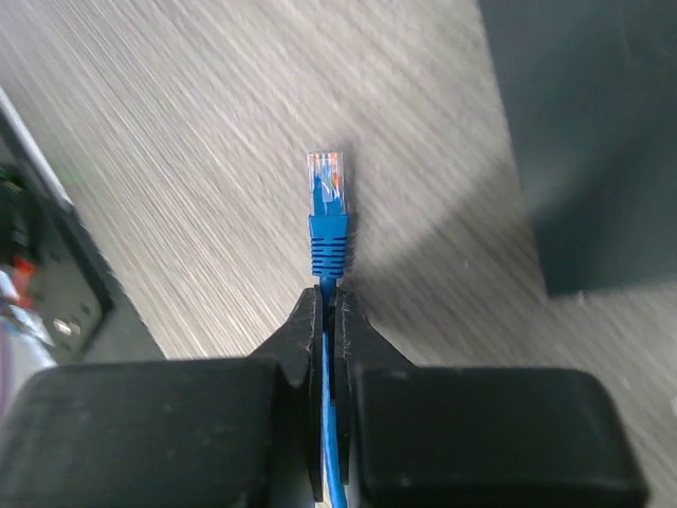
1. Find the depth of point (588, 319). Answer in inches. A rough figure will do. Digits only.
4
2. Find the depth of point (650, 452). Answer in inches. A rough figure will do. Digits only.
4
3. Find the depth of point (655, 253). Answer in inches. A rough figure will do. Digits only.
3
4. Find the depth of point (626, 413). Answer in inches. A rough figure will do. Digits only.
4
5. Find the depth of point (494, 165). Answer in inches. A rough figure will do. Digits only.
5
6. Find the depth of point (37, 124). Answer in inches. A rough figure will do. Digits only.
10
